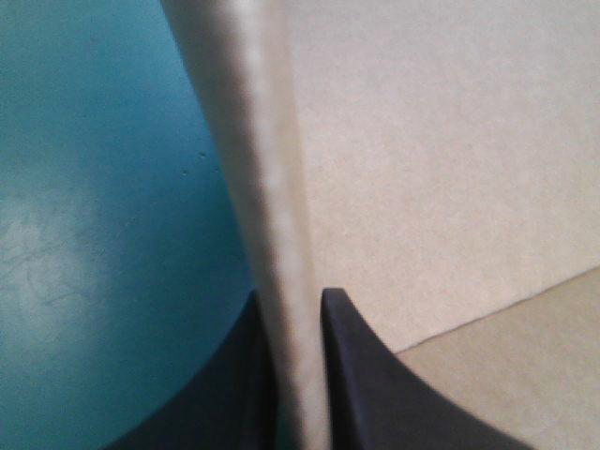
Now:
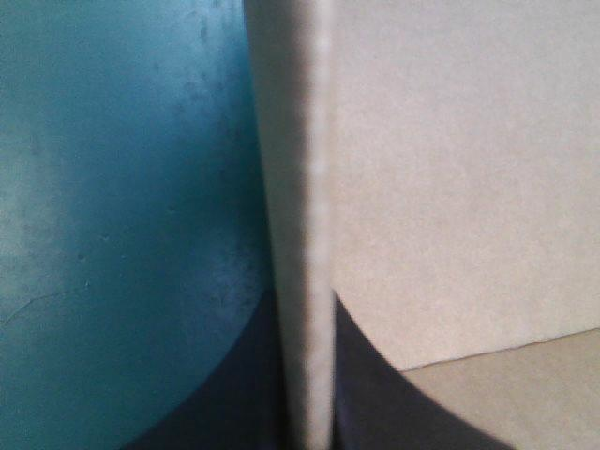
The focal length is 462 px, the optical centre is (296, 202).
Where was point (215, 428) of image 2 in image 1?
on the gripper
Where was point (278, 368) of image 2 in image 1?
on the gripper
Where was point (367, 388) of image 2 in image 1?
on the gripper
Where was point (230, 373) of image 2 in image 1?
on the gripper
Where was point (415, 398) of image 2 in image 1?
on the gripper
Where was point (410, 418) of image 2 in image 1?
on the gripper
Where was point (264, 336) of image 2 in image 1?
on the gripper
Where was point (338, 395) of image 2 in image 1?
on the gripper
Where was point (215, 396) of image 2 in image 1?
on the gripper
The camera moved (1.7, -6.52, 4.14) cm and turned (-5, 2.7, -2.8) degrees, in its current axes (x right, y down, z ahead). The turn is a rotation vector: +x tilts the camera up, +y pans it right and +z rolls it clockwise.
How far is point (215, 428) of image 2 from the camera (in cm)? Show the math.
In image 1: it moves with the camera, so can't triangulate
Depth ≈ 6.3 cm
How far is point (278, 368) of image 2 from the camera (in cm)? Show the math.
In image 1: it moves with the camera, so can't triangulate
Depth ≈ 8.4 cm
